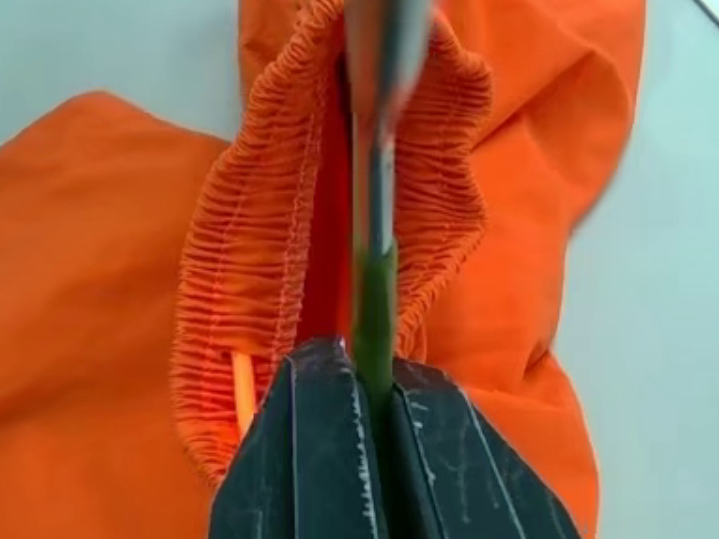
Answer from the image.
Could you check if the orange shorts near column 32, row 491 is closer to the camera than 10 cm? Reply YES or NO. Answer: NO
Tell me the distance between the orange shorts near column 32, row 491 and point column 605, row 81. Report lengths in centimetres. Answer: 25.3 cm
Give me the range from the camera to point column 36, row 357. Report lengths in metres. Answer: 0.221 m
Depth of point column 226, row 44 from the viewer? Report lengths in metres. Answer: 0.331 m
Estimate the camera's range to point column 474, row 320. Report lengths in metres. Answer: 0.236 m
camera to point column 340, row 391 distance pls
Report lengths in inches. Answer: 3.0 in
